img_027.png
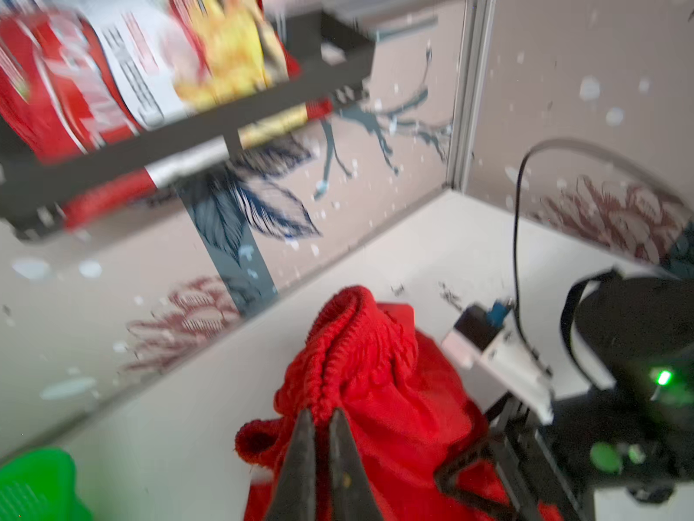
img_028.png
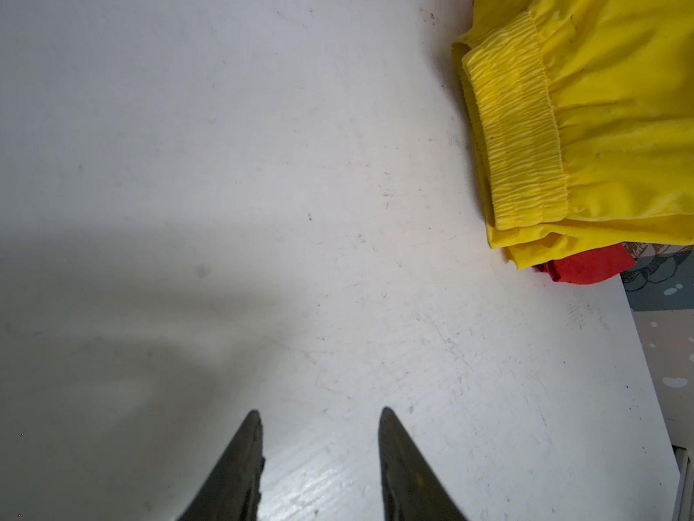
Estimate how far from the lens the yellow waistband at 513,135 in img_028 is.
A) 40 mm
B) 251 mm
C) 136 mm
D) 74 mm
B)
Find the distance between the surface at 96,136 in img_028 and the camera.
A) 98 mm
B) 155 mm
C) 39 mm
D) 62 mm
A)
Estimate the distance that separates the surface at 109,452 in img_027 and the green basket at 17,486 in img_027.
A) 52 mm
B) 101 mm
B)
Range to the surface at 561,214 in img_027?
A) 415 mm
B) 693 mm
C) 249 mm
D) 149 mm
B)
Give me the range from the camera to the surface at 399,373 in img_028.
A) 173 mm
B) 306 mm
A)
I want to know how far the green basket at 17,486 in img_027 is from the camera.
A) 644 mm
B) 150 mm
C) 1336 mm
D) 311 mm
D)
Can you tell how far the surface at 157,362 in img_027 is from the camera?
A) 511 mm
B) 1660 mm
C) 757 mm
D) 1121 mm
A)
